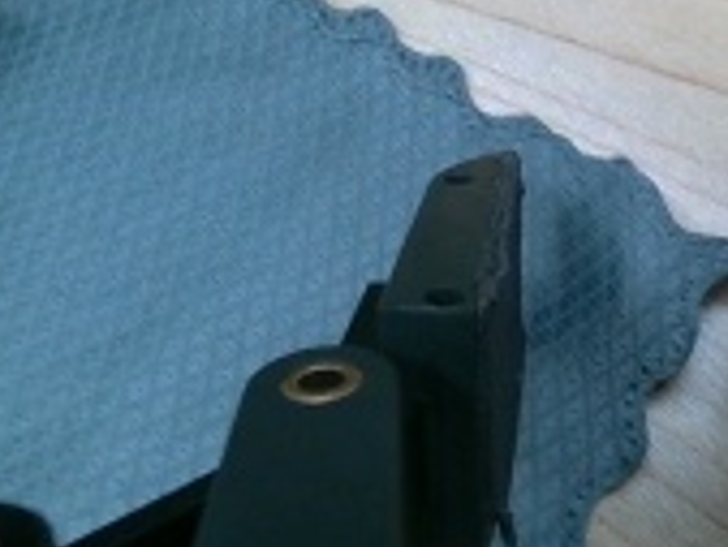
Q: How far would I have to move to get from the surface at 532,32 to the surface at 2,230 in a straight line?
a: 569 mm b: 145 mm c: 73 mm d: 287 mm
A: c
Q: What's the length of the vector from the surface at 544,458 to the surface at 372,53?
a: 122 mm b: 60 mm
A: b
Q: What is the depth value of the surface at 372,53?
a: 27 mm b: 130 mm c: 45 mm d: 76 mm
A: b
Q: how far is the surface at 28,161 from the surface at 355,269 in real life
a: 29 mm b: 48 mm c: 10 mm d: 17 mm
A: b
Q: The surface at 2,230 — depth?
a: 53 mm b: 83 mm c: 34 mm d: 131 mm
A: d
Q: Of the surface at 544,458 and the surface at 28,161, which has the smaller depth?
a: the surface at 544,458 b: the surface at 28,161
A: a
